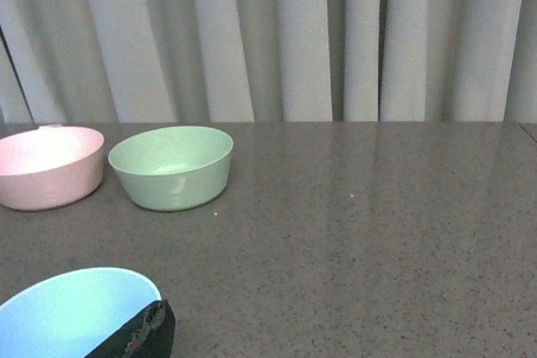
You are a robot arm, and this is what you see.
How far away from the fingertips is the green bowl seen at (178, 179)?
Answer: 34.3 centimetres
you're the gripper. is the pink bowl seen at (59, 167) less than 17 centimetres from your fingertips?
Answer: no
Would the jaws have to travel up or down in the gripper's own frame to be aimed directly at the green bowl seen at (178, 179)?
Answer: down
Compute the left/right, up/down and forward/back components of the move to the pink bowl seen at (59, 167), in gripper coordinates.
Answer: left by 23.9 centimetres, down by 11.6 centimetres, forward by 30.9 centimetres
